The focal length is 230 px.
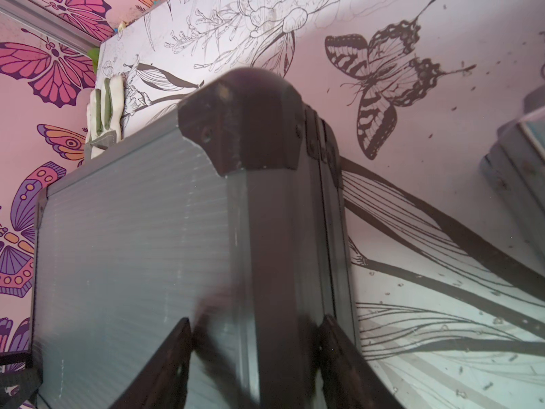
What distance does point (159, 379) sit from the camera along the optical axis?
2.39 inches

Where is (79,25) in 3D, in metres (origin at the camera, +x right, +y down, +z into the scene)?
(-0.397, -0.343, 0.435)

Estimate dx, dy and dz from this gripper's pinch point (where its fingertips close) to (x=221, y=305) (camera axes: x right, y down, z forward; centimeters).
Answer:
(-1.1, -1.6, -1.5)

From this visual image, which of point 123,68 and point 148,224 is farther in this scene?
point 123,68

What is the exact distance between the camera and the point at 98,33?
457 millimetres

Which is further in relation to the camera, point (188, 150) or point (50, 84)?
point (50, 84)

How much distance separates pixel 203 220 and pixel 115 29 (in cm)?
53.8

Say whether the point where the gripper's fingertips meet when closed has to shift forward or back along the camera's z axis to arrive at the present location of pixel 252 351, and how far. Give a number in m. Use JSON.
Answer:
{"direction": "back", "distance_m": 0.027}

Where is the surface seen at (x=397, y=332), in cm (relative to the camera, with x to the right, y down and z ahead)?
(7.4, 7.1, 14.5)

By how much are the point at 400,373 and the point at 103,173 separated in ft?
0.733

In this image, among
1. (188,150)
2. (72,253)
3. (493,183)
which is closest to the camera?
(188,150)

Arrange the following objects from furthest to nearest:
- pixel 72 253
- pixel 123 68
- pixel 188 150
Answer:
pixel 123 68 → pixel 72 253 → pixel 188 150

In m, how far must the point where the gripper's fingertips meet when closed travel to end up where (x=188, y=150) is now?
0.078

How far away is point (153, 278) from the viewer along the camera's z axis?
0.109 m

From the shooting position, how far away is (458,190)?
13.5 centimetres

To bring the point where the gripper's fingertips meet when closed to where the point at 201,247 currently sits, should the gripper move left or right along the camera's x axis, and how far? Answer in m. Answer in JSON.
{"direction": "left", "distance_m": 0.022}

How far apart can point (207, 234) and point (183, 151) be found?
0.039 metres

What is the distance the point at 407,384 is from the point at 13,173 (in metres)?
0.661

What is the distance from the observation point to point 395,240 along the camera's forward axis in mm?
149

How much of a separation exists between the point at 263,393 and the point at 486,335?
0.412 ft

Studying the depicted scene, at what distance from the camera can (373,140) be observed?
0.522 ft

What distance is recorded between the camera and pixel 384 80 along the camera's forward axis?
6.23 inches

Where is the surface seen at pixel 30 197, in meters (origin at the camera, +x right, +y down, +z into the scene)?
(-0.499, -0.014, 0.432)

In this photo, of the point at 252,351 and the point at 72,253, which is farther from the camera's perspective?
the point at 72,253

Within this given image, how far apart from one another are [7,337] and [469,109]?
771mm

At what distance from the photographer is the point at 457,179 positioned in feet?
0.445

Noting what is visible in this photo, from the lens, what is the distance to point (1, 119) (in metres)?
0.388
